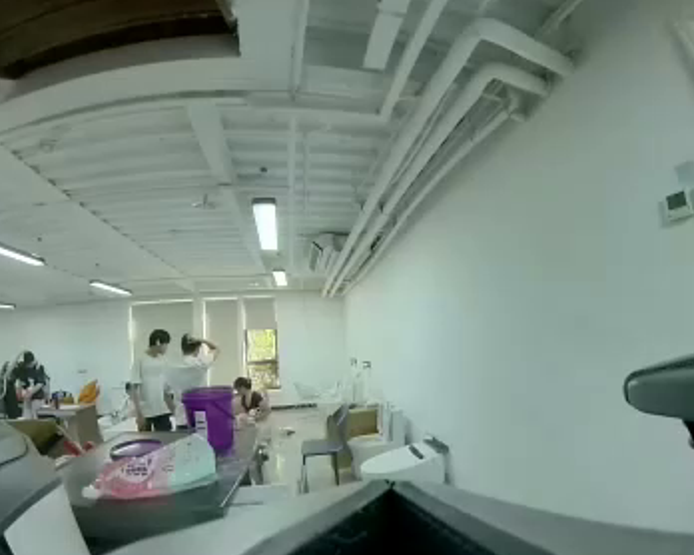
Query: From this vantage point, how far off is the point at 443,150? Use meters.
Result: 1.911 m
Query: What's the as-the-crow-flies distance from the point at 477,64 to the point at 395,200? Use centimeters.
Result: 127.9 cm
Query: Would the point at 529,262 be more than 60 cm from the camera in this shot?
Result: yes
